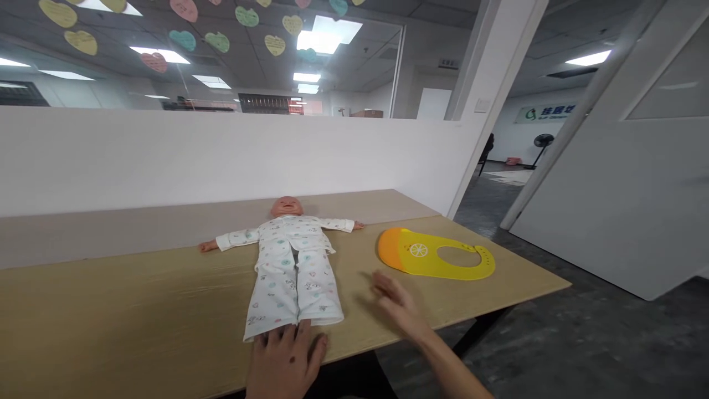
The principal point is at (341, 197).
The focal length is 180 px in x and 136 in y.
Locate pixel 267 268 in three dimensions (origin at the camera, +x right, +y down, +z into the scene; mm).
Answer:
(-167, 211, 408)

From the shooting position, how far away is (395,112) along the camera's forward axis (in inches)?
87.33

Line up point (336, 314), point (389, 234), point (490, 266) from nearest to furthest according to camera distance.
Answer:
point (336, 314), point (490, 266), point (389, 234)

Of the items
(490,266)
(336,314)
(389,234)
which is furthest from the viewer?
(389,234)

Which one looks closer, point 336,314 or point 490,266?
point 336,314

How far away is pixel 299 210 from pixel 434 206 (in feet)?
3.491

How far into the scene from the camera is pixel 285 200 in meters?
0.668

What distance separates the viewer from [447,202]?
131.7cm

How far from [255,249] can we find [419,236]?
1.690 feet

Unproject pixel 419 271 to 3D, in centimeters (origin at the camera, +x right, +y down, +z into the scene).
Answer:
(19.2, 24.3, 45.1)

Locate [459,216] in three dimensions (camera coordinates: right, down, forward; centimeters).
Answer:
(135.1, 28.8, 209.5)

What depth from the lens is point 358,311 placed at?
0.348m

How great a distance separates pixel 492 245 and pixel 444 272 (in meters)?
0.246

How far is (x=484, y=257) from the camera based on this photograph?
19.91 inches

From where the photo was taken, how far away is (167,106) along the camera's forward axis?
3820 mm

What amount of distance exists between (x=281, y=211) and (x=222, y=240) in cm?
19.9

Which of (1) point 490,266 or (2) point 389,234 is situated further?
(2) point 389,234

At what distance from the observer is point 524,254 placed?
1.534m

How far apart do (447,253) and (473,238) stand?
0.144 m

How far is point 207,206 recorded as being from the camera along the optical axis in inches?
26.06

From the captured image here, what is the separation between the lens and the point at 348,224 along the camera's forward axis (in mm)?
625

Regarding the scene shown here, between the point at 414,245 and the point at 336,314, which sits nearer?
the point at 336,314

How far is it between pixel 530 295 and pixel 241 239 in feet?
2.416
